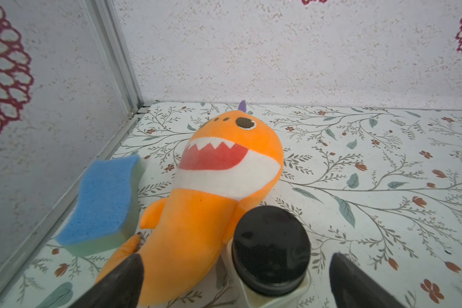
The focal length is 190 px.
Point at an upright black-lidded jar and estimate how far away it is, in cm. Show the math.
Position in the image: (271, 248)
Endpoints: (232, 243), (309, 259)
Size in the image = √((309 − 232)² + (259 − 243)²) = 79 px
Real size ≈ 4.2 cm
Depth = focal length × real size ÷ size in the image = 190 × 4.2 ÷ 79 = 10.1 cm
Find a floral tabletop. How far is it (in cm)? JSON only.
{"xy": [394, 192], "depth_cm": 24.3}
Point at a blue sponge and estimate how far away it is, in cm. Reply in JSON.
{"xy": [101, 200], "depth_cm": 21.7}
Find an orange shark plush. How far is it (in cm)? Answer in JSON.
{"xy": [212, 197], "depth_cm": 16.5}
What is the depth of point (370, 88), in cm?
41.7
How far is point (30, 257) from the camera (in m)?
0.21
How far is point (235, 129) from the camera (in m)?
0.19
